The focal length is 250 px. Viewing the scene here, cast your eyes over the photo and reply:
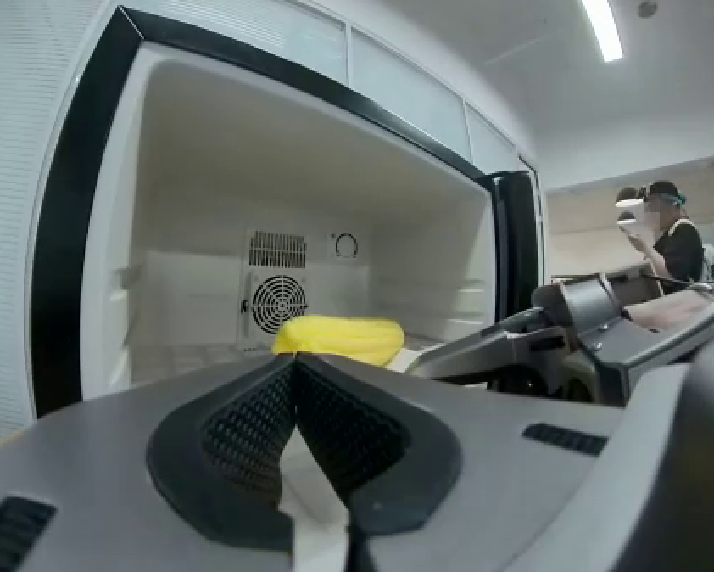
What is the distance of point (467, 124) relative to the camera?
5.263 feet

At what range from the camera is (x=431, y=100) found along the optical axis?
133.6 centimetres

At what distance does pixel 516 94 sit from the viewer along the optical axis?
225.4 centimetres

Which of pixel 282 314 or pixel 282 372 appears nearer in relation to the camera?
pixel 282 372

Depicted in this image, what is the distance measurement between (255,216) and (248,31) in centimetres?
99.0

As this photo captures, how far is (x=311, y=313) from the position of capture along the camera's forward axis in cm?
36.5

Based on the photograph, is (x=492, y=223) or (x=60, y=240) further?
(x=492, y=223)

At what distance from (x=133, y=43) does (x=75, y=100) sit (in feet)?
0.13

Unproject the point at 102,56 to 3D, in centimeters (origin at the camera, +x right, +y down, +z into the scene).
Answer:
(-10.0, -9.1, 4.3)

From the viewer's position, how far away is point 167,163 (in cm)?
14.5

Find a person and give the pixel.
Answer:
(669, 245)

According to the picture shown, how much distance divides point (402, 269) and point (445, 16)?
8.111 ft

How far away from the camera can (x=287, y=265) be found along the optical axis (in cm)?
33.6

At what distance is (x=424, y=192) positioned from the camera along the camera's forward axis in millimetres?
272

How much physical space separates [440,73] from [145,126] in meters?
2.05

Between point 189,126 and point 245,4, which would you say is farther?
point 245,4

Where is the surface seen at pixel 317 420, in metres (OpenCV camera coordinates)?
(-0.014, 0.055, 0.101)

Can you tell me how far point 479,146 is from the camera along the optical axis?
1.70 metres
